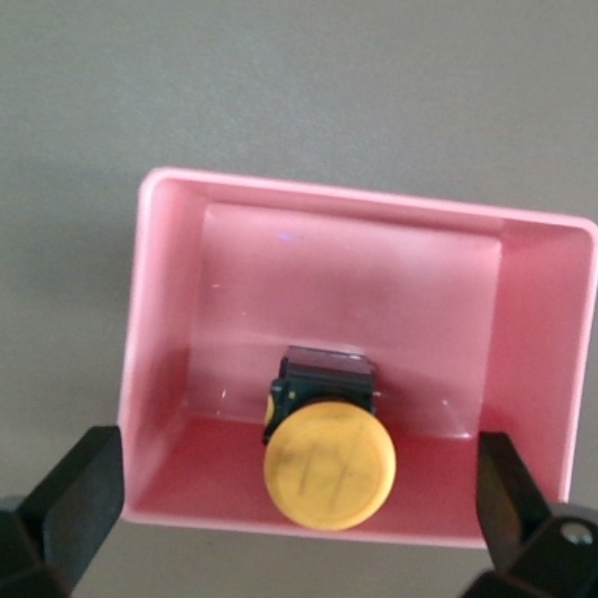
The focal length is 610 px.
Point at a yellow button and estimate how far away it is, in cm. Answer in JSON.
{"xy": [329, 457], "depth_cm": 17.4}
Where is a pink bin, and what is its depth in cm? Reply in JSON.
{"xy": [463, 298], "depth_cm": 25.7}
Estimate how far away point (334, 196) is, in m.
0.185
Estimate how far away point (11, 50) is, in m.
0.238
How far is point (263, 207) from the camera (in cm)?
24.7
